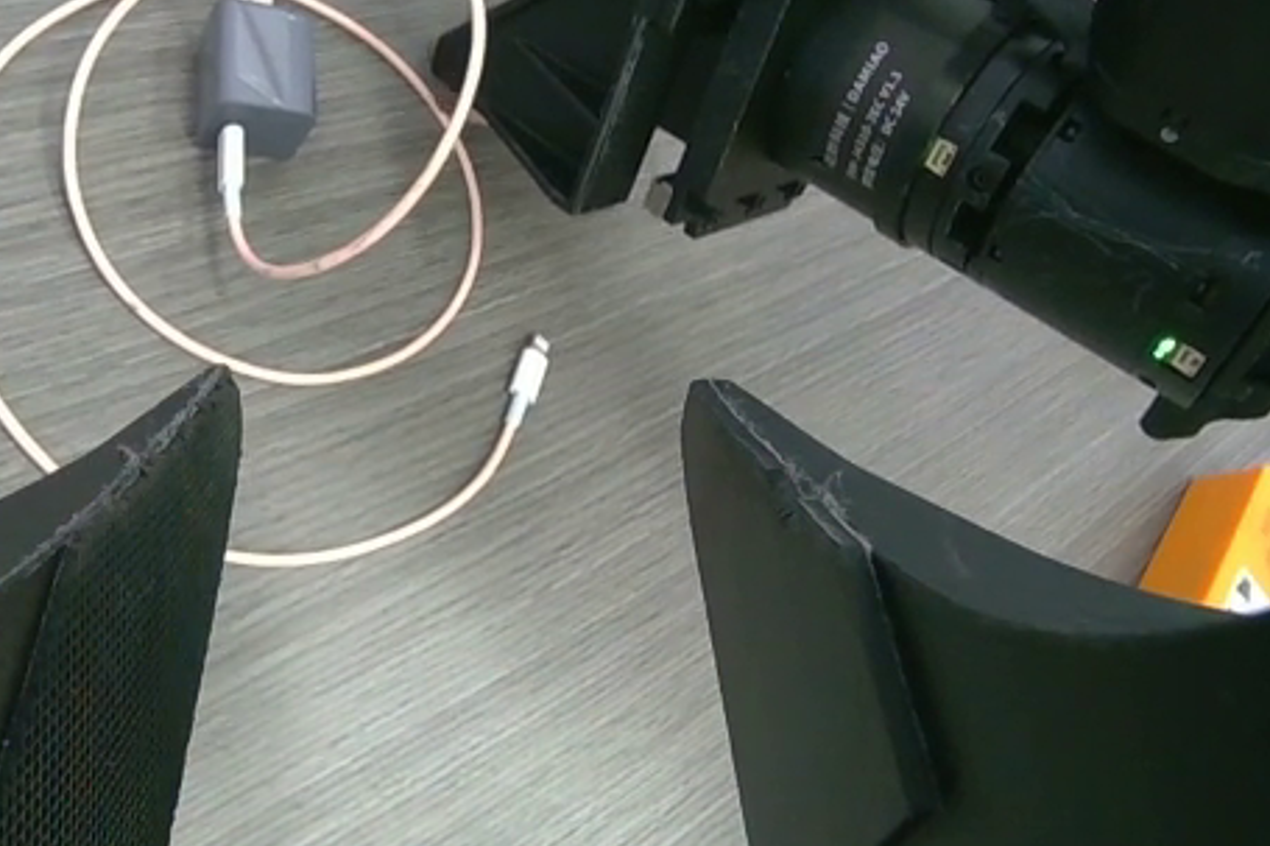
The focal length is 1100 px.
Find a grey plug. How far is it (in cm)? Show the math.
Position in the image: (255, 60)
Edges: (253, 154), (261, 3)
Size in the image = sqrt((261 - 253)^2 + (154 - 3)^2) = 151 px
True size: about 4.1 cm
Distance = focal length * true size / size in the image = 1100 * 4.1 / 151 = 29.9 cm
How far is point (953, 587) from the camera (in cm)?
7.7
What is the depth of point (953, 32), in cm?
22.5
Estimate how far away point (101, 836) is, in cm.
9.3
